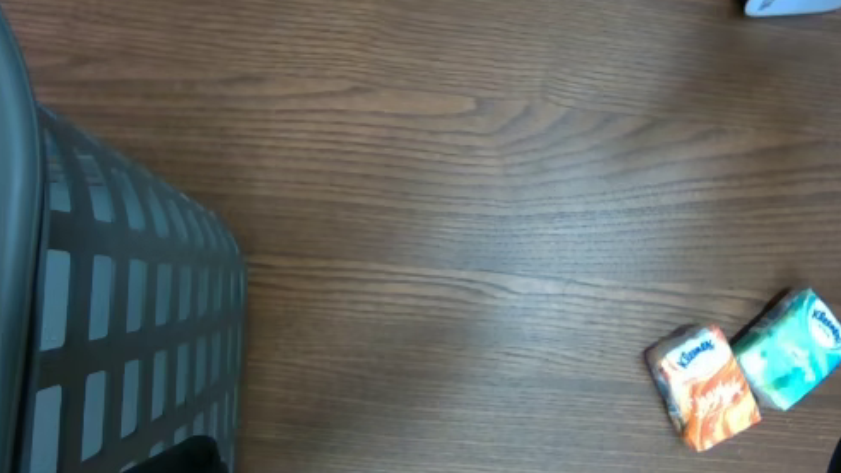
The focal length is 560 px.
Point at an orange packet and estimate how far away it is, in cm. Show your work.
Pixel: (701, 381)
Opposite edges: (675, 334), (727, 438)
Span in pixels = sqrt((727 - 675)^2 + (438 - 334)^2) = 116 px
Actual span: about 7.8 cm
Distance = focal length * actual span / span in pixels = 560 * 7.8 / 116 = 37.7 cm
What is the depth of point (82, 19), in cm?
37.3
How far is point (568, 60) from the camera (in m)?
0.40
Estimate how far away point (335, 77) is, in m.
0.39
